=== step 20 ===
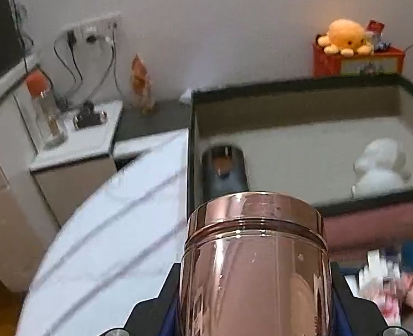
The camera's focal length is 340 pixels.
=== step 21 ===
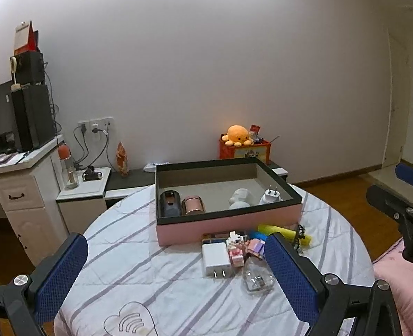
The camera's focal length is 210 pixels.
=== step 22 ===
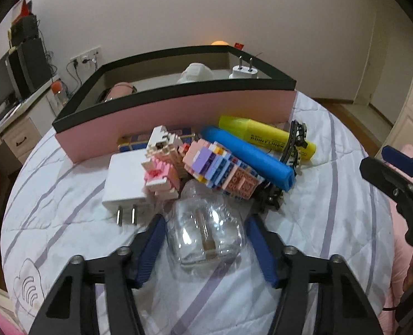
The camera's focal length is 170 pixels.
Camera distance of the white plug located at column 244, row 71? 6.5 inches
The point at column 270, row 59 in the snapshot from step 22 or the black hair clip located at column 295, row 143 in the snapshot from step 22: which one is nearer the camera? the black hair clip located at column 295, row 143 in the snapshot from step 22
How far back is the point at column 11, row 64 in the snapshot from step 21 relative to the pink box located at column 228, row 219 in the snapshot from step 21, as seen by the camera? 13.2 inches
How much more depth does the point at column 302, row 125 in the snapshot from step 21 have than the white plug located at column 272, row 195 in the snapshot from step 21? 53.3 inches
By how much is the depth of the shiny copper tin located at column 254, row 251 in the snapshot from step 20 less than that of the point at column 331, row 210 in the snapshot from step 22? 1.1 inches
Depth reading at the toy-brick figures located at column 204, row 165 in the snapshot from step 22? 3.9 inches
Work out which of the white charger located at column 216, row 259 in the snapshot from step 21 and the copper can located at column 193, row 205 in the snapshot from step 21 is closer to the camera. the white charger
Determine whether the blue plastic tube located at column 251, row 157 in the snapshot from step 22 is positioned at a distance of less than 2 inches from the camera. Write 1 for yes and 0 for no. 0
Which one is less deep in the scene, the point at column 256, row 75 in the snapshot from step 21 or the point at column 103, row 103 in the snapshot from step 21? the point at column 103, row 103 in the snapshot from step 21
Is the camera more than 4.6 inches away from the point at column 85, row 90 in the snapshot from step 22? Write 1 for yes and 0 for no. 1
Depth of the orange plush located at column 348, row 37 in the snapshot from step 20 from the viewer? 42.8 inches
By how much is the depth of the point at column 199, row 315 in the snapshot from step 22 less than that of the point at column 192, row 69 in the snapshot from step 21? 49.5 inches
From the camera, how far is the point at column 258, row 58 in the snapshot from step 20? 51.9 inches
